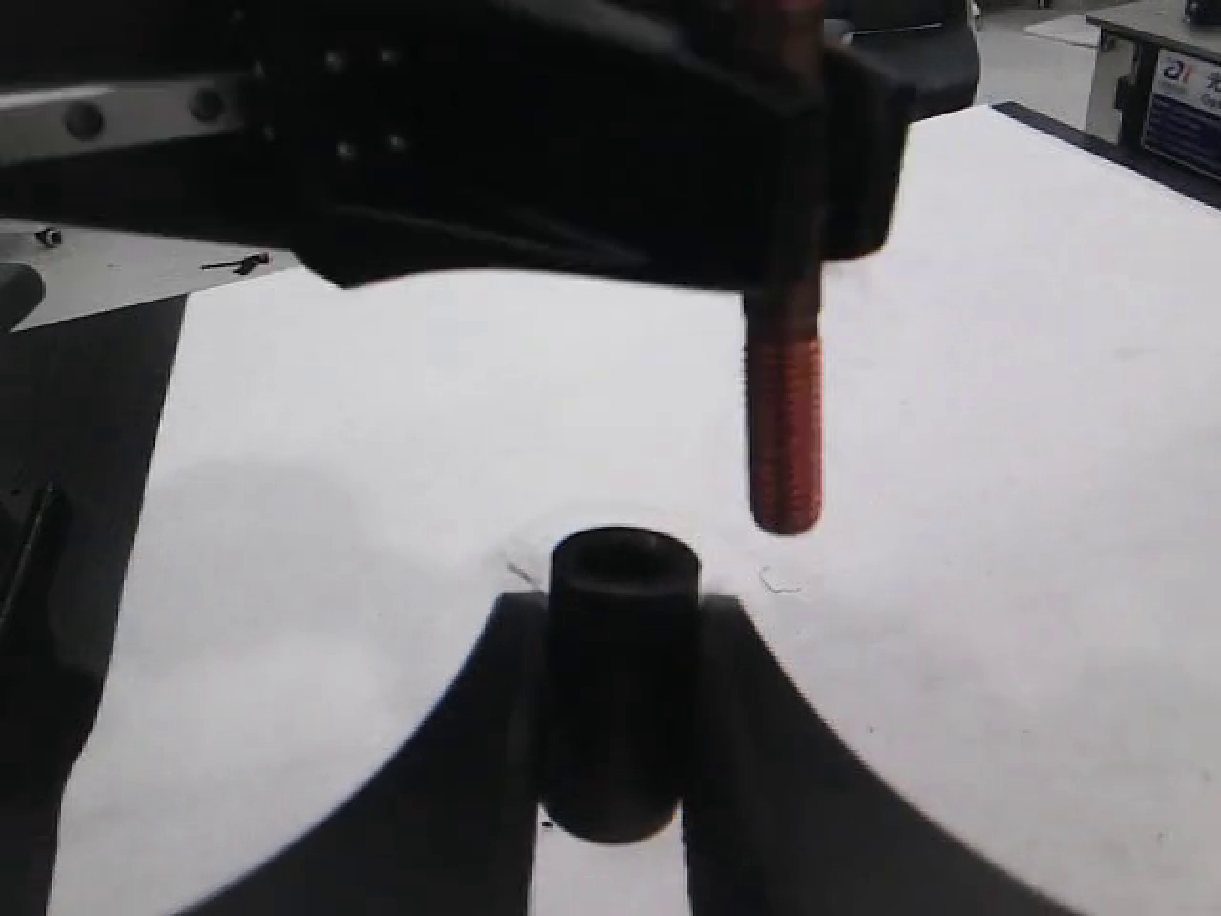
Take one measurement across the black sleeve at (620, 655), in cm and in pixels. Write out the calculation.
True size ~ 3.4 cm
Opposite edges: (613, 844), (626, 528)
Apparent size = sqrt((626 - 613)**2 + (844 - 528)**2) = 316 px
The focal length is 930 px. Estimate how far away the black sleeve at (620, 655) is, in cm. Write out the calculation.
Depth = focal length * true size / apparent size = 930 * 3.4 / 316 = 10.0 cm
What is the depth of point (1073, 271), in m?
0.51
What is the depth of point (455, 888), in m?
0.06
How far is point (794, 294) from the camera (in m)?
0.10
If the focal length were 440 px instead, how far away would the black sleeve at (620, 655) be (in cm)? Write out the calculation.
Depth = focal length * true size / apparent size = 440 * 3.4 / 316 = 4.7 cm
